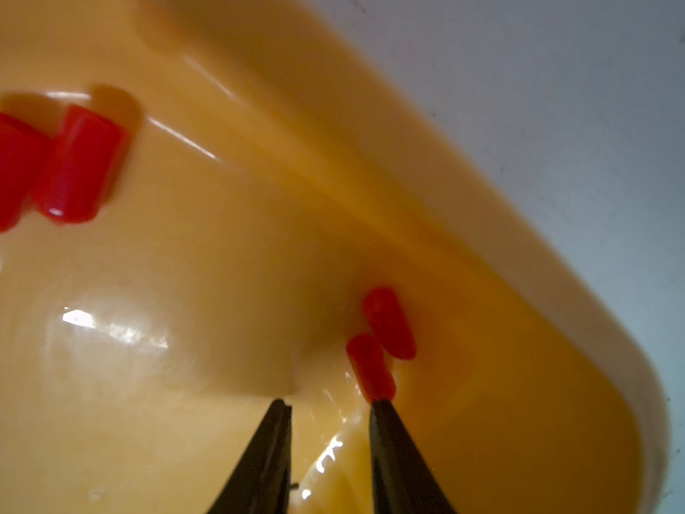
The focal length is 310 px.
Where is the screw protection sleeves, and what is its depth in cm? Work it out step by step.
Position in the image: (370, 367)
Endpoints: (355, 374), (386, 363)
Span in the image = √((386 − 355)² + (374 − 363)²) = 33 px
True span ≈ 1.1 cm
Depth = focal length × true span / span in the image = 310 × 1.1 / 33 = 10.3 cm
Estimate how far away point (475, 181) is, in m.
0.101
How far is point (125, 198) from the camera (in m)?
0.076
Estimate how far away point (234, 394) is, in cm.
9.6
